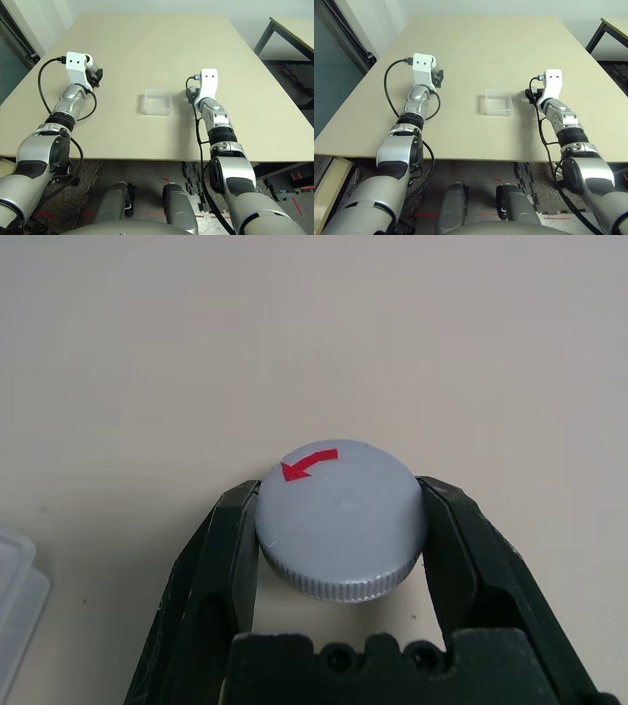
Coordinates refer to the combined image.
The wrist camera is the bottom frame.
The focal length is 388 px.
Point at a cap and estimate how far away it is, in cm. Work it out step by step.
Location: (340, 519)
Opposite edges: (255, 521), (425, 521)
Size in pixels = 425 − 255 = 170 px
Real size ≈ 4.8 cm
Distance = focal length × real size ÷ size in pixels = 388 × 4.8 ÷ 170 = 11.0 cm
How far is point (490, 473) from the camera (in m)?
0.155
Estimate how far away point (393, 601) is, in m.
0.130
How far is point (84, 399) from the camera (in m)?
0.186
